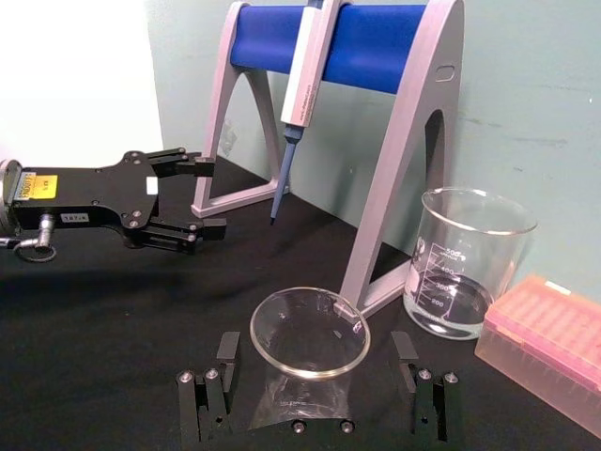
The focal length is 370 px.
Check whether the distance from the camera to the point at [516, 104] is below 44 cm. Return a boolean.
True

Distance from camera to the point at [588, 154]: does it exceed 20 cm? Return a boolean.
True

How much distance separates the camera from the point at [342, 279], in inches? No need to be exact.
Depth: 16 in.

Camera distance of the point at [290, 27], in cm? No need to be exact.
38 cm.

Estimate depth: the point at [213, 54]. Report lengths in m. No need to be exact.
I'd estimate 0.70 m.

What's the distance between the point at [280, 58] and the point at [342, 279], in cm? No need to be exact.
About 25 cm, straight-line.

